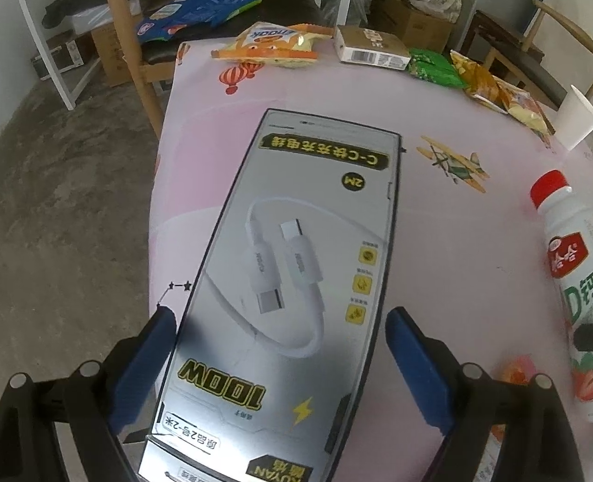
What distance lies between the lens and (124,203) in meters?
0.674

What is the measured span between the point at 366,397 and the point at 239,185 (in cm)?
11.8

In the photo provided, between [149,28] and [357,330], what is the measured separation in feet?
1.835

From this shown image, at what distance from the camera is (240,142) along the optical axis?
0.184m

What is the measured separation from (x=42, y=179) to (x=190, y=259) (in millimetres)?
1007

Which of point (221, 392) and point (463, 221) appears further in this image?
point (463, 221)

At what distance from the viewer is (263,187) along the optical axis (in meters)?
0.127

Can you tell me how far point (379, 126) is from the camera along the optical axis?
0.671ft

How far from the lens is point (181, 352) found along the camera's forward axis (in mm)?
97

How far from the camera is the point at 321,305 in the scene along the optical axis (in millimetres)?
102

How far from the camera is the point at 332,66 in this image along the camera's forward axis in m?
0.239

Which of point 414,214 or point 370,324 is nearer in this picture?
point 370,324

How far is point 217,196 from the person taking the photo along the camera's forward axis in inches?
6.52

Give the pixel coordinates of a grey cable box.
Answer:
(291, 296)

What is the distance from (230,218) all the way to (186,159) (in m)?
0.096

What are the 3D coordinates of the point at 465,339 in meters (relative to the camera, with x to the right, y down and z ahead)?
(0.098, 0.056, 0.137)

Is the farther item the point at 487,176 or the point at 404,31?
the point at 404,31

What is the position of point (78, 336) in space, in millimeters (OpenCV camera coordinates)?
(-519, 235, 509)
